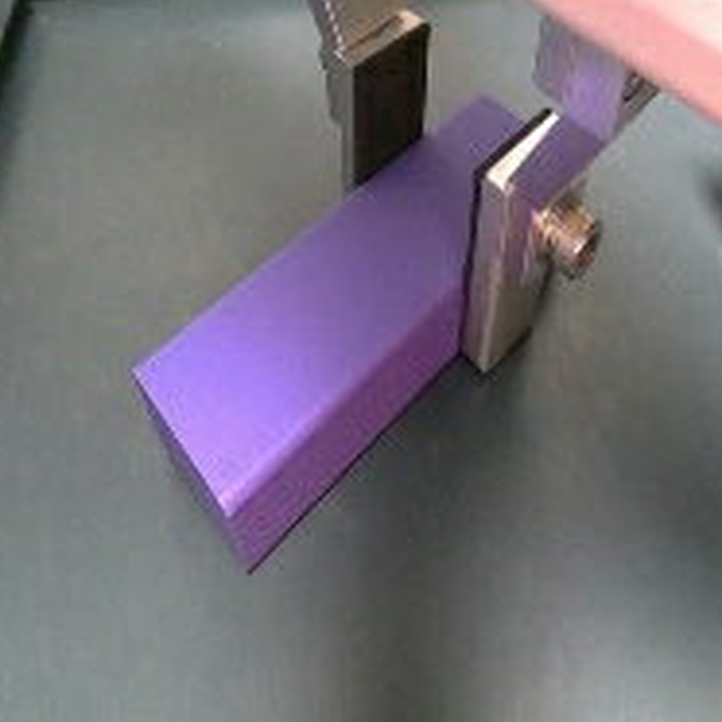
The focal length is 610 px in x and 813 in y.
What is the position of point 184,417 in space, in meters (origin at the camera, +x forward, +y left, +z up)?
(0.131, 0.037, -0.009)

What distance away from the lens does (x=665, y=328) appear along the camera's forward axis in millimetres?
143

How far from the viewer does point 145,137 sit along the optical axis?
7.45 inches

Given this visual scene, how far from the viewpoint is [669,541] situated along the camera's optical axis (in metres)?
0.117

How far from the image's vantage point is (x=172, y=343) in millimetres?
142

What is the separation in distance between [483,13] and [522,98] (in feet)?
0.137

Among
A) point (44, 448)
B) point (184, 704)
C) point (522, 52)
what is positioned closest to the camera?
point (184, 704)

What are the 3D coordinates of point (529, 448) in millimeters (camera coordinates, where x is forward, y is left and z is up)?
(129, -37, -14)

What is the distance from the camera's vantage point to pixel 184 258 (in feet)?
0.534

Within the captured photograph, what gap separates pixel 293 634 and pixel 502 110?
0.414 ft

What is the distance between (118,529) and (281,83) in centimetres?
12.3

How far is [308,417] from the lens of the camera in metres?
0.131

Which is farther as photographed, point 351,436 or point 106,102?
point 106,102

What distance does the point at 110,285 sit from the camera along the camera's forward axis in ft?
0.522

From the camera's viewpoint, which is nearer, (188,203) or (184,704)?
(184,704)

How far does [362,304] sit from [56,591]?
0.078m

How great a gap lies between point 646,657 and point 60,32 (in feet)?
0.764

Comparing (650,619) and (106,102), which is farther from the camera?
(106,102)

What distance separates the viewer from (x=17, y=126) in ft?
0.639

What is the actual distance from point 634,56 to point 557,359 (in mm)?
82

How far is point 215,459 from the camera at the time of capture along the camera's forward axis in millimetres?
126

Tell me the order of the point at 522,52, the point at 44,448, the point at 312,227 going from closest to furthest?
the point at 44,448
the point at 312,227
the point at 522,52

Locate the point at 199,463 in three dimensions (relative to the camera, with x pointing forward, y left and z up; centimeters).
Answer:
(12.6, 3.3, -1.6)
